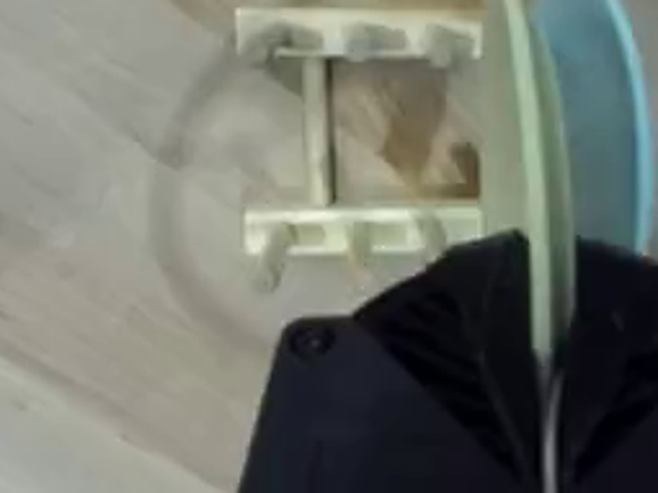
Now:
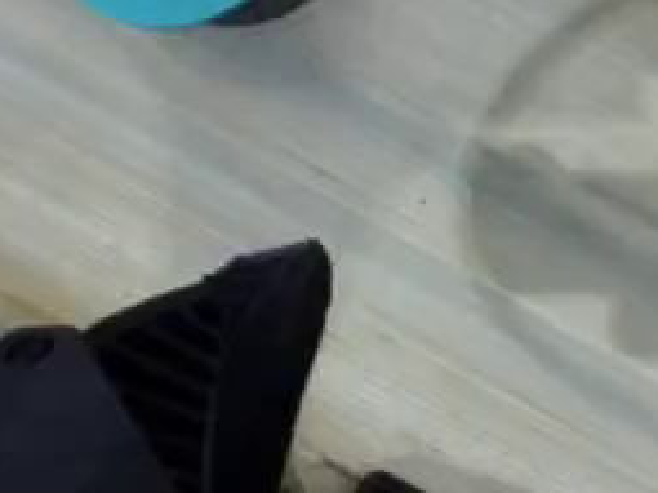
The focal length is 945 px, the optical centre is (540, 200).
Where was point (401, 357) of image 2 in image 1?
out of view
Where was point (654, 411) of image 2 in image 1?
out of view
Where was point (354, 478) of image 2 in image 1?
out of view
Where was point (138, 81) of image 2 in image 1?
out of view
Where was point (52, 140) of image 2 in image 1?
out of view
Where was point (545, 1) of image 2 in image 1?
out of view
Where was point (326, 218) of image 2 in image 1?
out of view
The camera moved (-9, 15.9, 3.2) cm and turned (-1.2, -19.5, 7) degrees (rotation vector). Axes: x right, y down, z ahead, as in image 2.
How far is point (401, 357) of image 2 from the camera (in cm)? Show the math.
In image 1: out of view, so can't triangulate
Depth ≈ 39.6 cm
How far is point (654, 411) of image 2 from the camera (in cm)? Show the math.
In image 1: out of view, so can't triangulate
Depth ≈ 38.6 cm
